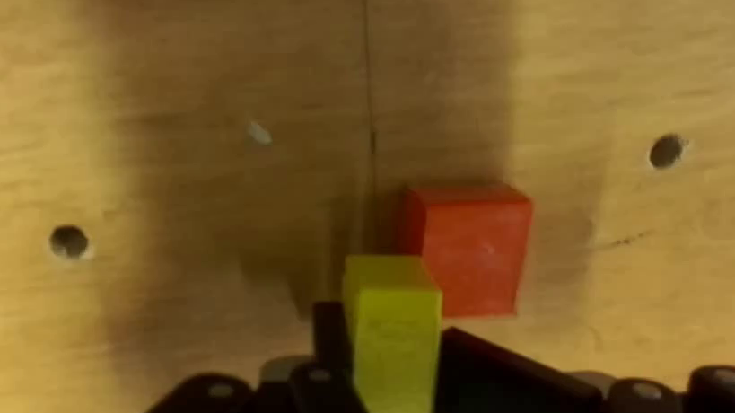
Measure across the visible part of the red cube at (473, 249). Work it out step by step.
True size ≈ 3.2 cm
Edge pixels: (397, 241), (526, 256)
Size in the image = √((526 - 397)² + (256 - 241)²) = 130 px
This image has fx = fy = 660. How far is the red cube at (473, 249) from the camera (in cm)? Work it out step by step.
Depth = focal length · true size / size in the image = 660 · 3.2 / 130 = 16.2 cm
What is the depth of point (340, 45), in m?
0.154
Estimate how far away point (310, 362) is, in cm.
13.2
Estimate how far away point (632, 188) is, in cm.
18.0
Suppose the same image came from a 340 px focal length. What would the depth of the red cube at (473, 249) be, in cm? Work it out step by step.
Depth = focal length · true size / size in the image = 340 · 3.2 / 130 = 8.4 cm
